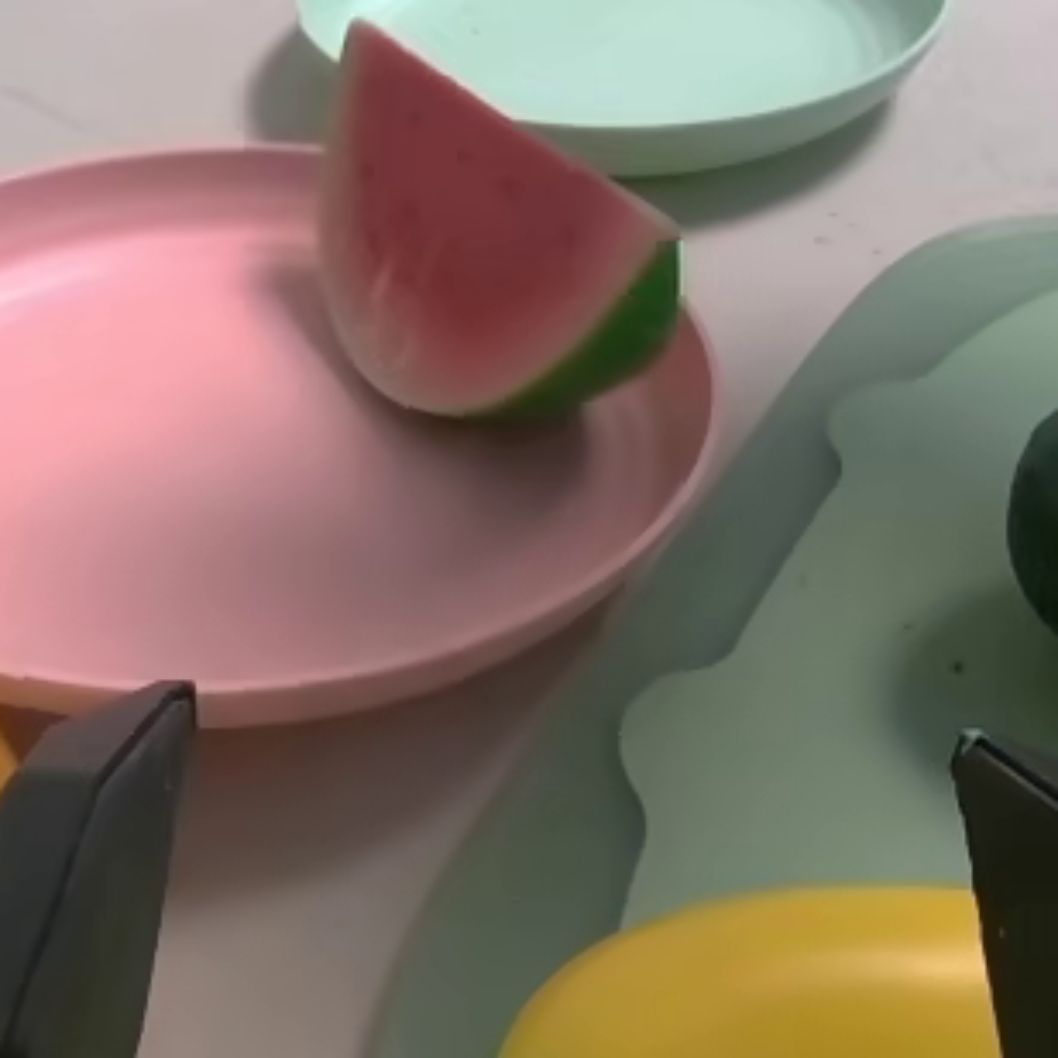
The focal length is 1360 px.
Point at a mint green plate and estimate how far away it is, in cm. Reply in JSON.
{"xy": [664, 12], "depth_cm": 43.2}
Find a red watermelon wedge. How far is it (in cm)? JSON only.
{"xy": [499, 283], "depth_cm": 27.1}
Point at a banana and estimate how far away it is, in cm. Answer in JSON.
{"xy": [733, 1032], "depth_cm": 17.5}
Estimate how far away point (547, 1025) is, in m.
0.18
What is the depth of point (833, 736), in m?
0.24
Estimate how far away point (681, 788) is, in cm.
23.8
